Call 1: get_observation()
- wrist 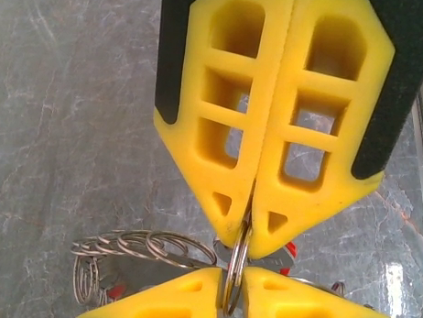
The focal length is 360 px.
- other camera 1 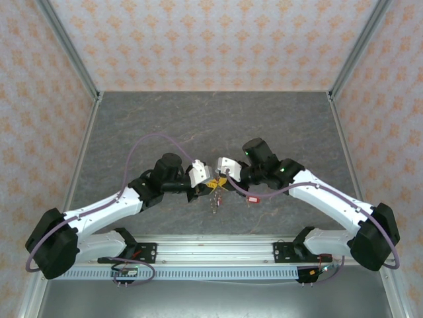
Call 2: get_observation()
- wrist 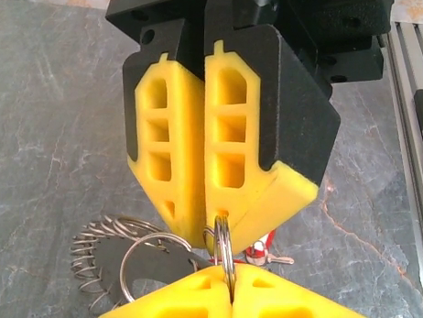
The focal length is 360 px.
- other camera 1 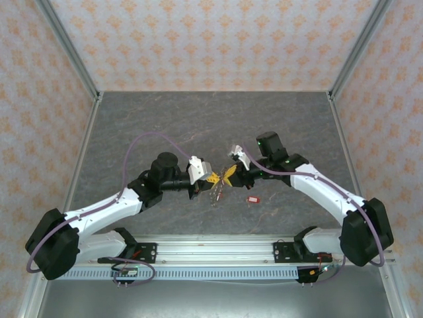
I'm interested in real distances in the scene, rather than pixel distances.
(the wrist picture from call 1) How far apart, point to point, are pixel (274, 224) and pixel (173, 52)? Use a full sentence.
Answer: The straight-line distance between pixel (274, 224) and pixel (173, 52) is 4.5 centimetres.
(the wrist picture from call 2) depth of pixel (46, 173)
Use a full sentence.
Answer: The range from the camera to pixel (46, 173) is 37.5 centimetres.
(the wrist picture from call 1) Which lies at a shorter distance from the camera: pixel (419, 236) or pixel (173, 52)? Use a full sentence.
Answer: Out of pixel (419, 236) and pixel (173, 52), closest to the camera is pixel (173, 52).
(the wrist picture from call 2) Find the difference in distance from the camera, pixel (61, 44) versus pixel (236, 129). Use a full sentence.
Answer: Behind pixel (236, 129), at a greater camera distance, sits pixel (61, 44), by 45.7 centimetres.
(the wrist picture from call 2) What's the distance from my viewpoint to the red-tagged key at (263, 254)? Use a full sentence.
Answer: The z-distance from the camera to the red-tagged key at (263, 254) is 30.0 centimetres.
